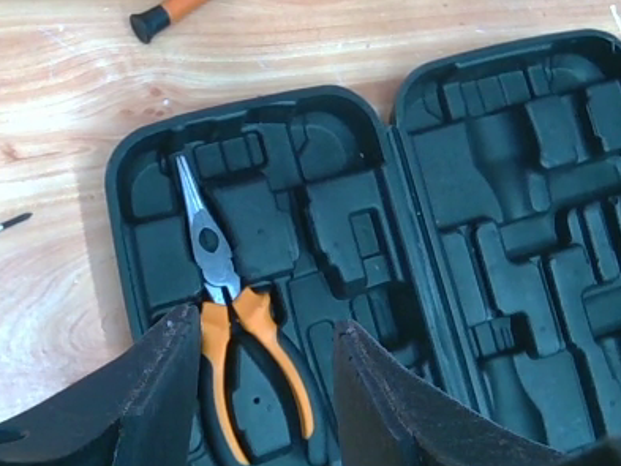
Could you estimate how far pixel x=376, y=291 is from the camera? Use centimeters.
33.7 centimeters.
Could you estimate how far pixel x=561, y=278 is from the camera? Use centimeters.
34.8 centimeters.
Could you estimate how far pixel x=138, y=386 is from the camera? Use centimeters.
9.3 centimeters.
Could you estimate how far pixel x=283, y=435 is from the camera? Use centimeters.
29.6 centimeters.
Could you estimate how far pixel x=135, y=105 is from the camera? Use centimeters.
31.3 centimeters.
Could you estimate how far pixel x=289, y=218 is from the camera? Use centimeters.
30.4 centimeters.
